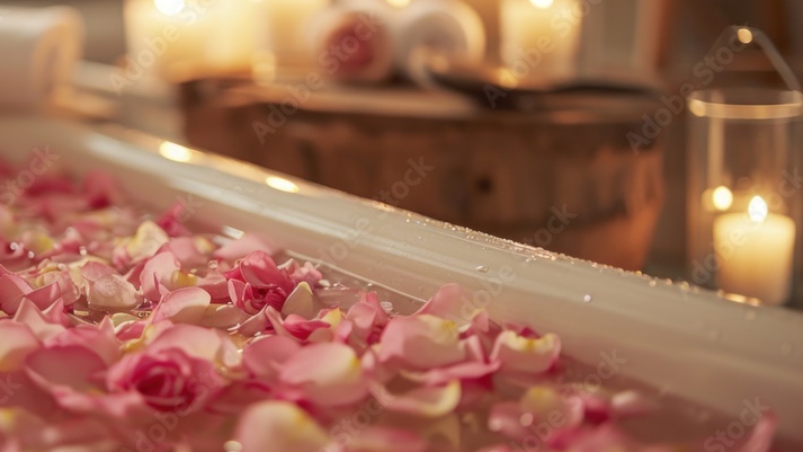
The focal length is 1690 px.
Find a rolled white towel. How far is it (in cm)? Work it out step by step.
Location: (438, 30)
Edges: (393, 32), (485, 30)
Apparent size = √((485 - 393)² + (32 - 30)²) = 92 px
Real size ≈ 8.3 cm
Depth = focal length · real size / apparent size = 1690 · 8.3 / 92 = 152.5 cm
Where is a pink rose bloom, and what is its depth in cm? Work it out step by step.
Location: (166, 379)
Edges: (107, 372), (221, 384)
Apparent size = √((221 - 107)² + (384 - 372)²) = 115 px
Real size ≈ 5.7 cm
Depth = focal length · real size / apparent size = 1690 · 5.7 / 115 = 83.8 cm
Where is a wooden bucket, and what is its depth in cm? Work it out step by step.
Location: (463, 156)
Edges: (183, 105), (662, 196)
Apparent size = √((662 - 183)² + (196 - 105)²) = 488 px
Real size ≈ 37.8 cm
Depth = focal length · real size / apparent size = 1690 · 37.8 / 488 = 130.9 cm
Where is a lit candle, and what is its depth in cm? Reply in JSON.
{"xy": [292, 6], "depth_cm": 167.1}
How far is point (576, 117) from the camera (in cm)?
127.5
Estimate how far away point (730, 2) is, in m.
1.899
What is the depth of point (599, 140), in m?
1.277
